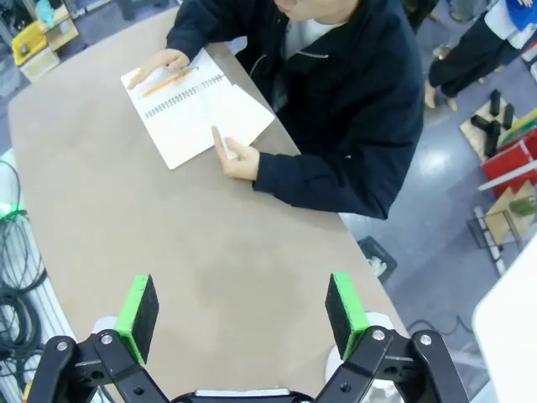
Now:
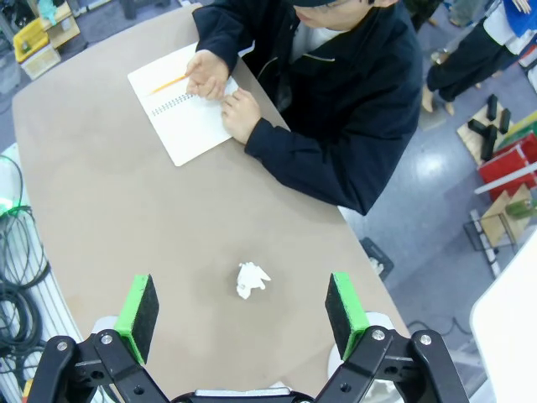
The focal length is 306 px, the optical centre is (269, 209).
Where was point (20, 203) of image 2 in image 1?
[18, 207]
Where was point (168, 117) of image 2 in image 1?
[161, 119]
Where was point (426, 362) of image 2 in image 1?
on the gripper
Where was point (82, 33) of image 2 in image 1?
[81, 35]
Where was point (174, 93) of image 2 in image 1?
[167, 95]
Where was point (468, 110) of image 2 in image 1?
[471, 106]
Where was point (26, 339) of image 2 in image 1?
[25, 342]
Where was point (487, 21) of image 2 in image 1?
[488, 15]
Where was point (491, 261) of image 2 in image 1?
[495, 259]
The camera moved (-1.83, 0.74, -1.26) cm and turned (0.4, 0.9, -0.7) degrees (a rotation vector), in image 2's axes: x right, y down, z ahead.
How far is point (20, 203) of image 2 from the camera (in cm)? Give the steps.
In image 1: (18, 207)
Lens distortion: too large to triangulate
Estimated depth ≈ 64.7 cm
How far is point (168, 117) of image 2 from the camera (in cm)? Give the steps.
In image 1: (161, 119)
Lens distortion: too large to triangulate
Estimated depth ≈ 61.9 cm
